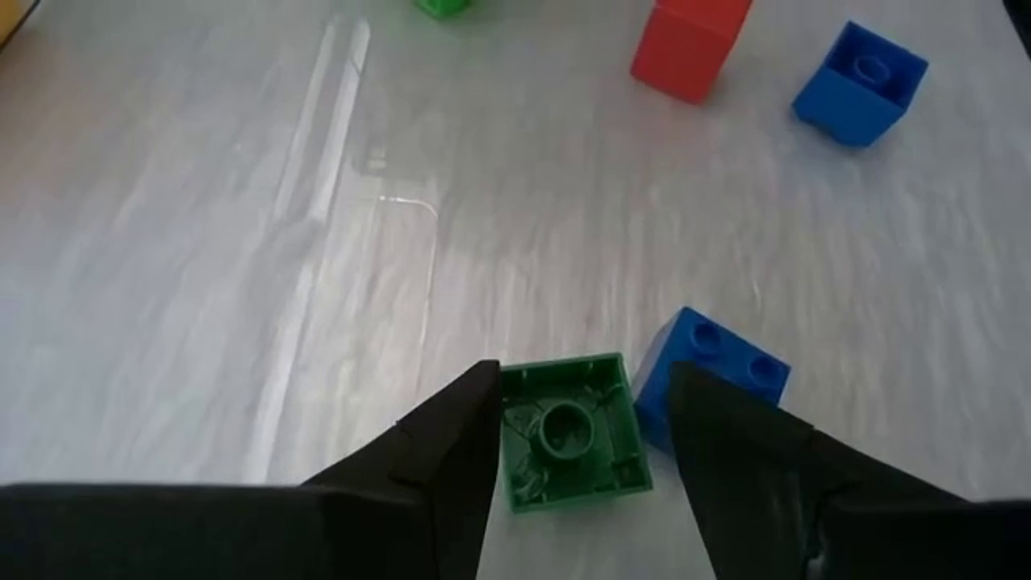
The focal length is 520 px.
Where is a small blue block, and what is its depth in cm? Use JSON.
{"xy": [854, 99], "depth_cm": 18.0}
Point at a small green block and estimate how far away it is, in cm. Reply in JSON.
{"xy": [574, 459], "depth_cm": 11.6}
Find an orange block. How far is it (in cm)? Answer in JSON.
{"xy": [693, 29], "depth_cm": 17.4}
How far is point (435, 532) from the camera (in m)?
0.062
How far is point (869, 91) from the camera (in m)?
0.183
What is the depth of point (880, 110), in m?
0.177
